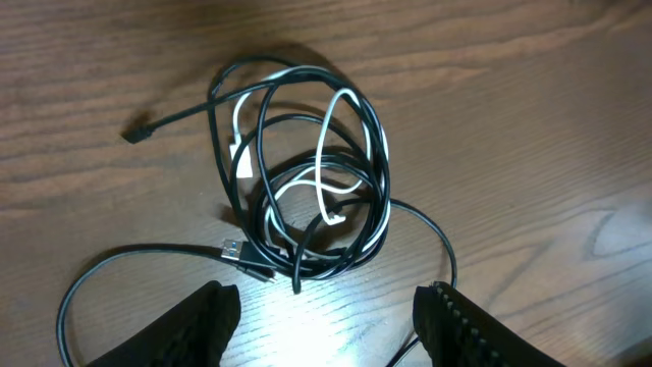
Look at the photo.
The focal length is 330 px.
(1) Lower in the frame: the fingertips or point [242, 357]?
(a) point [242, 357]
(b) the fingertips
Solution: a
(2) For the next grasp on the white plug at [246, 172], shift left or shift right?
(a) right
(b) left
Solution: b
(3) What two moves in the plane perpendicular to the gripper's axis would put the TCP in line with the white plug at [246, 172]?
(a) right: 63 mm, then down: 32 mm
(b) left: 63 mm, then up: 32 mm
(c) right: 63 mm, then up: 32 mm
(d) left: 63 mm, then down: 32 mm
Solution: d
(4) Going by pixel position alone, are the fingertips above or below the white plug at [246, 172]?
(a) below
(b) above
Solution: a
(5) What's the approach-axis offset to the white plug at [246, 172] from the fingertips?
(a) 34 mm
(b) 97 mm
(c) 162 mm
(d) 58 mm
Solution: c
